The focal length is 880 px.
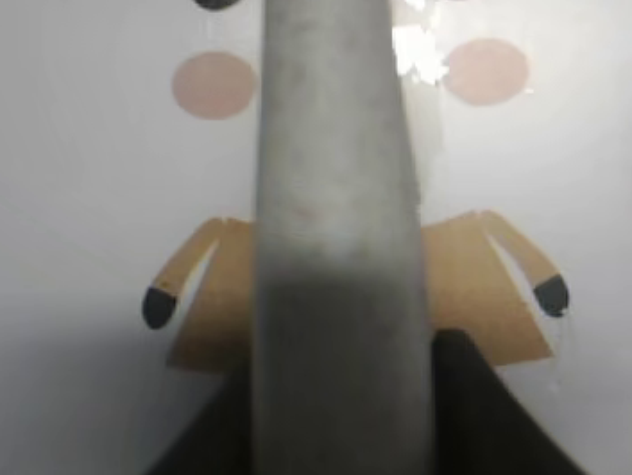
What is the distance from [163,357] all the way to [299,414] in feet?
0.21

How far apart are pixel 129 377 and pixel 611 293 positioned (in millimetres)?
79

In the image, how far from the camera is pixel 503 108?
137mm

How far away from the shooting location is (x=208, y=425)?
9.4cm

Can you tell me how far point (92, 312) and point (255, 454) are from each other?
2.58 inches

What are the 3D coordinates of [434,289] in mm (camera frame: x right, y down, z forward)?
(19, 8, 140)

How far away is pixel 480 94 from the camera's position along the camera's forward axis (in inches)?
5.40

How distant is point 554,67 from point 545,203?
0.02 meters

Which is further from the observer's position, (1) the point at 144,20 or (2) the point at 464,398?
(1) the point at 144,20

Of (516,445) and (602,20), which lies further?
(602,20)

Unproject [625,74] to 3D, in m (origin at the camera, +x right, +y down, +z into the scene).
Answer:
(0.048, -0.025, 0.134)

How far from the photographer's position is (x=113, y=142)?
0.14m

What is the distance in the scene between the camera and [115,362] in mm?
147

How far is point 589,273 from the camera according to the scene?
13.6cm

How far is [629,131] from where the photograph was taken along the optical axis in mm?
134

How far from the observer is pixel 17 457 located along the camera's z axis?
0.493ft

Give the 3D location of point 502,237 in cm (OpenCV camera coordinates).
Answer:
(3.0, 0.0, 13.8)

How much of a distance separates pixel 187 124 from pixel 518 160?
0.05 meters

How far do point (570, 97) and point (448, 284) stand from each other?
0.115 feet

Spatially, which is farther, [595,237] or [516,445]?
[595,237]

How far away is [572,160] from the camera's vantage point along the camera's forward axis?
136 mm
